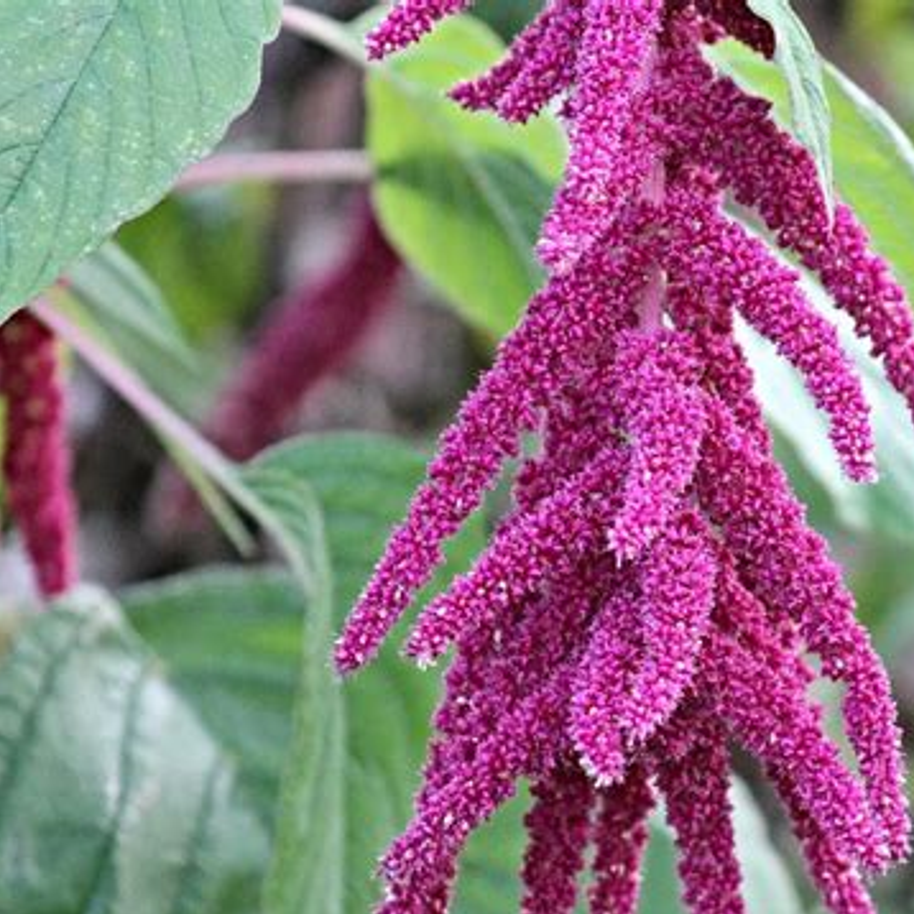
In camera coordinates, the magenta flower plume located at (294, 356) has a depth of 984 mm.
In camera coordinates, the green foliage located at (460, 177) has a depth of 800 mm.
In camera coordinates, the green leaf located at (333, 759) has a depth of 679 mm.
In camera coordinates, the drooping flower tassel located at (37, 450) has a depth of 738 mm.
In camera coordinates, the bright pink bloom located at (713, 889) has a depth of 559 mm.
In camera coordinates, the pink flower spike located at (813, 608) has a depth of 545 mm.
